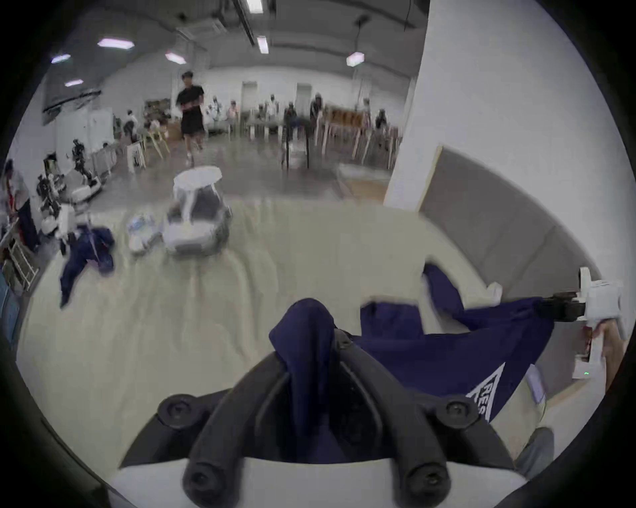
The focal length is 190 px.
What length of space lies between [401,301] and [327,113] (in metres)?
4.06

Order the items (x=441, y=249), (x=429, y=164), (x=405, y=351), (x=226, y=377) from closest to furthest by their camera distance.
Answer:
(x=226, y=377) → (x=405, y=351) → (x=441, y=249) → (x=429, y=164)

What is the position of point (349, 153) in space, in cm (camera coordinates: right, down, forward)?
(77.0, -245.2, 418.1)

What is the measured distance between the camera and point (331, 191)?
7.290 ft

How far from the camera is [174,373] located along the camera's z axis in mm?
238

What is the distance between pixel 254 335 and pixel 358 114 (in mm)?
4251

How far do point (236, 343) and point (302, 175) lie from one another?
261.0 centimetres

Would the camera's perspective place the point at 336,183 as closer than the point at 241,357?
No

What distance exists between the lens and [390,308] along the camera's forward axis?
42.5cm

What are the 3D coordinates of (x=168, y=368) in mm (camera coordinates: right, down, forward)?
(-283, 217, 239)

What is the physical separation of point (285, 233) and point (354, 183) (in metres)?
2.25

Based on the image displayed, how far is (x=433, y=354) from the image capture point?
323mm

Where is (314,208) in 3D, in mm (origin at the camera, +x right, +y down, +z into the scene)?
(-14, -189, 764)

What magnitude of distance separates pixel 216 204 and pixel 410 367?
27.77 inches

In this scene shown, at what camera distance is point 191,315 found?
0.34 metres

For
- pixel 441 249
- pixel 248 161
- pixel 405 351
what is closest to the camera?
pixel 405 351

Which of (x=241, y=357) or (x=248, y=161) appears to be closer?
(x=241, y=357)

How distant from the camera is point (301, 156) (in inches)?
101.82

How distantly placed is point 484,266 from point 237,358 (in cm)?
85.8

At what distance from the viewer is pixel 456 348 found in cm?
33.0

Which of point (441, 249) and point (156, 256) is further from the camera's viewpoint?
point (441, 249)

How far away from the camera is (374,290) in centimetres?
47.7

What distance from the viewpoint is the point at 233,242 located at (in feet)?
1.75
